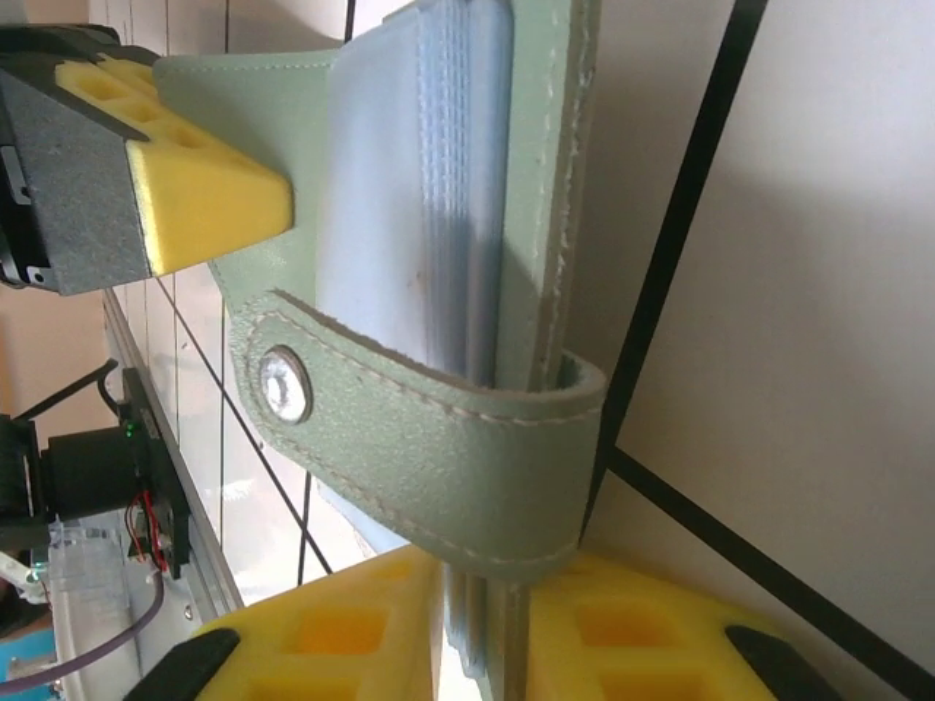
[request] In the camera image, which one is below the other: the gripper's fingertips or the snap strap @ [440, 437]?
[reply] the gripper's fingertips
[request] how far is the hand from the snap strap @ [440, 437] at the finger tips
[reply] 4 cm
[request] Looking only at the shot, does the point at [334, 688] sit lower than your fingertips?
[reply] yes
